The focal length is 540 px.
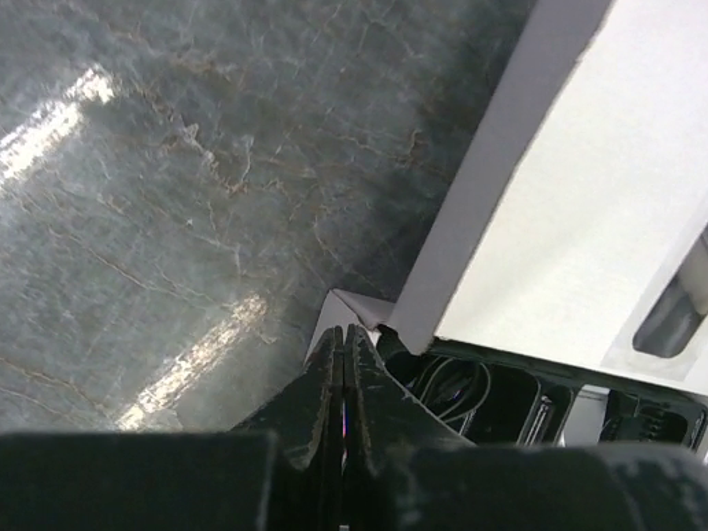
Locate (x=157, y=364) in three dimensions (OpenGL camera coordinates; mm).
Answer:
(-96, -48, -260)

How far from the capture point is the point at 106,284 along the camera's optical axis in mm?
242

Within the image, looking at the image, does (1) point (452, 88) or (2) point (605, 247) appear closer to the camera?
(2) point (605, 247)

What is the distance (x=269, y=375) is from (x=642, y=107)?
0.214 meters

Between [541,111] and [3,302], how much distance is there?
0.743ft

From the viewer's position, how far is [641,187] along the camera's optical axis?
0.788 feet

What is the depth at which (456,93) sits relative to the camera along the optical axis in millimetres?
283

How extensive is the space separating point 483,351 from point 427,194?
0.089m

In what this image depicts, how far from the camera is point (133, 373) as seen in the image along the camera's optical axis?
0.842 feet

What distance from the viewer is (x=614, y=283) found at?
0.858 ft

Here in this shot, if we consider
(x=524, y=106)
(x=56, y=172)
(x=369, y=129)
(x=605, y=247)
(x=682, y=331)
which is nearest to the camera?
(x=524, y=106)

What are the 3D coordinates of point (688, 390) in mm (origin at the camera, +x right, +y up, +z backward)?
(202, -75, -321)

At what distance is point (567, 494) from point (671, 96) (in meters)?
0.239

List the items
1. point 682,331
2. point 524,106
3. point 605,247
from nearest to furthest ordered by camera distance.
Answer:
point 524,106, point 605,247, point 682,331

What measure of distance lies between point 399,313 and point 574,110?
4.16 inches

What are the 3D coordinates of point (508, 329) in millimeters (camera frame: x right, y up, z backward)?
(73, -30, -253)

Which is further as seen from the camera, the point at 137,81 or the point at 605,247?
the point at 605,247

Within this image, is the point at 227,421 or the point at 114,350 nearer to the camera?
the point at 114,350

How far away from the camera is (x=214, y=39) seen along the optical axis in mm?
234

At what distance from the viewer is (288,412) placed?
0.293 ft

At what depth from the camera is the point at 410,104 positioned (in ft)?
0.902

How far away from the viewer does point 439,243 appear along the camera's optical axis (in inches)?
7.27

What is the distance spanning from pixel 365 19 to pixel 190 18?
0.266 ft
